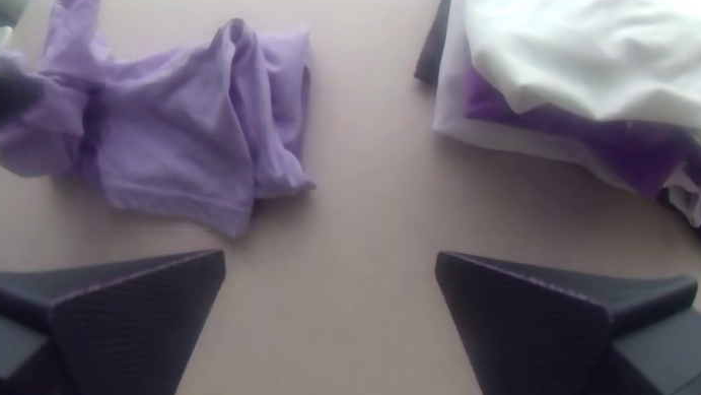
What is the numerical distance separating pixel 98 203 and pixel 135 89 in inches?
5.21

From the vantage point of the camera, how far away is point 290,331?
0.808 feet

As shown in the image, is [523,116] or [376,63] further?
[376,63]

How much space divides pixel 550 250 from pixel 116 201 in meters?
0.37

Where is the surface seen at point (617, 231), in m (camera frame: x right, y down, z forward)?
(0.216, 0.032, 0.220)

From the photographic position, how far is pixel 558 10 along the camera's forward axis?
15.3 centimetres

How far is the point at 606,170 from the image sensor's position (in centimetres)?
20.3

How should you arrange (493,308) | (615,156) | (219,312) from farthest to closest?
(219,312)
(615,156)
(493,308)

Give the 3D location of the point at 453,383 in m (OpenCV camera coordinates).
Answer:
(0.077, 0.137, 0.222)

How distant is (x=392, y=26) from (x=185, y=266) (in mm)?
270

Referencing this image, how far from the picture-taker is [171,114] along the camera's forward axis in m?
0.24

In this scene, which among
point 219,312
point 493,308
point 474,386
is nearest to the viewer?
point 493,308

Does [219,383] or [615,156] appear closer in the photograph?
[615,156]

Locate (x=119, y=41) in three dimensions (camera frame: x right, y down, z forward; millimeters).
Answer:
(-289, -191, 333)

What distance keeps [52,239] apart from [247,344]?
282 mm

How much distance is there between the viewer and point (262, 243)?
261mm

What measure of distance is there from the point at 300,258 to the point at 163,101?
6.43 inches

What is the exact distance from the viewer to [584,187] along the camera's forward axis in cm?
23.1

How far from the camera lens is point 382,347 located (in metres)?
0.23

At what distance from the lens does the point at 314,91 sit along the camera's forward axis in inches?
10.88

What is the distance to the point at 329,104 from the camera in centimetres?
27.3

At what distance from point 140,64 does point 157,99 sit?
0.296ft

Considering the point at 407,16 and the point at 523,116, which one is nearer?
the point at 523,116
